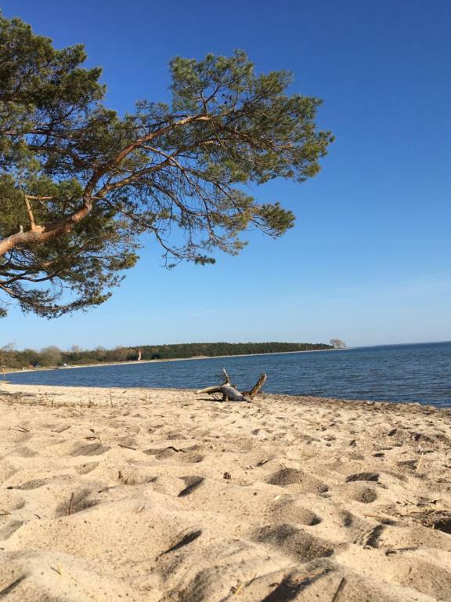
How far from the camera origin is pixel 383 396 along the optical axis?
49.9 ft

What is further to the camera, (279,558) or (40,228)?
(40,228)

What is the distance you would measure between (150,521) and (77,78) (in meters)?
8.39

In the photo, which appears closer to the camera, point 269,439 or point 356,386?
point 269,439

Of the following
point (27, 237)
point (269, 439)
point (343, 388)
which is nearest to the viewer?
point (269, 439)

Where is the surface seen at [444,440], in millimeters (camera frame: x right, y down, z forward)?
(2948, 1870, 6028)

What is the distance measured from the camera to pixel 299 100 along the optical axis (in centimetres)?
779

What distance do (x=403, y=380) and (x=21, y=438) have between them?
19540 millimetres

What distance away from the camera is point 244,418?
25.3ft

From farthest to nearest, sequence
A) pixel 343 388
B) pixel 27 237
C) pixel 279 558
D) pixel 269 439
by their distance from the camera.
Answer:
1. pixel 343 388
2. pixel 27 237
3. pixel 269 439
4. pixel 279 558

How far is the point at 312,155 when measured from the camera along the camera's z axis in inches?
330

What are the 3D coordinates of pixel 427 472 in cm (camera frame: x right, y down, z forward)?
(178, 151, 395)

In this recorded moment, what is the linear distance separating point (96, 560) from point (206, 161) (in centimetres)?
781

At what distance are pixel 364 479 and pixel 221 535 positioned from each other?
67.4 inches

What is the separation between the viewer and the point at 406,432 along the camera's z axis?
6.73m

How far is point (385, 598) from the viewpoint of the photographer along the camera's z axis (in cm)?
150

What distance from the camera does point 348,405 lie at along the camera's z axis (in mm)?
11800

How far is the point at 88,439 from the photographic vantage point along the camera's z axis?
4368 mm

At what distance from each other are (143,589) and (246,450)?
9.23 feet

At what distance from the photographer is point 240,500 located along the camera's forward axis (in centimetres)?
268

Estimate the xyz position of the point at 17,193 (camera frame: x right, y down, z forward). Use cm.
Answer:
(-347, -180, 743)

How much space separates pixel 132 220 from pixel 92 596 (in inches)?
353

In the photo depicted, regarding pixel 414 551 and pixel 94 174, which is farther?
pixel 94 174
